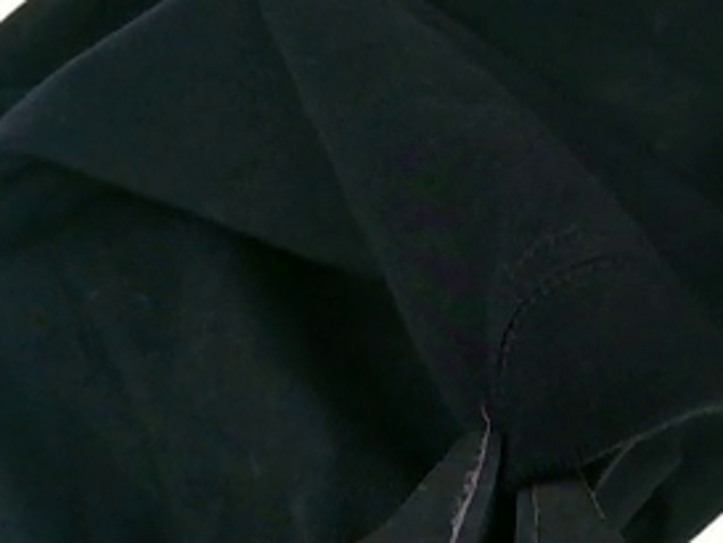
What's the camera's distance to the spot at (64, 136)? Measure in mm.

253

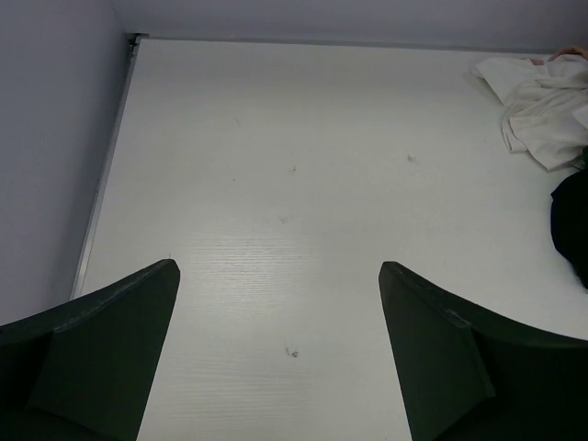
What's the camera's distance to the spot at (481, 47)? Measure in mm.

706

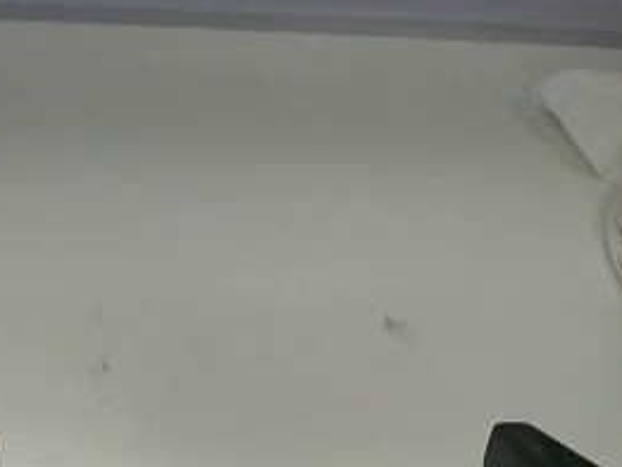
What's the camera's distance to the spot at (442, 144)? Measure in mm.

721

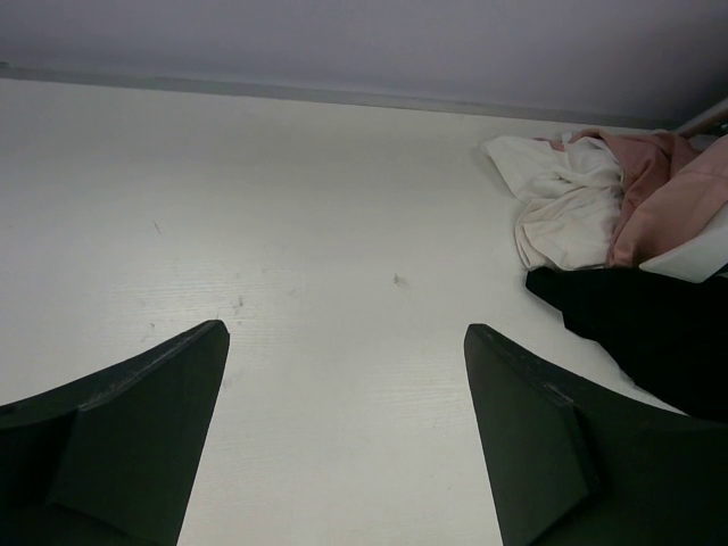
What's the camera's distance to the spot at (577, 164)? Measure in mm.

623

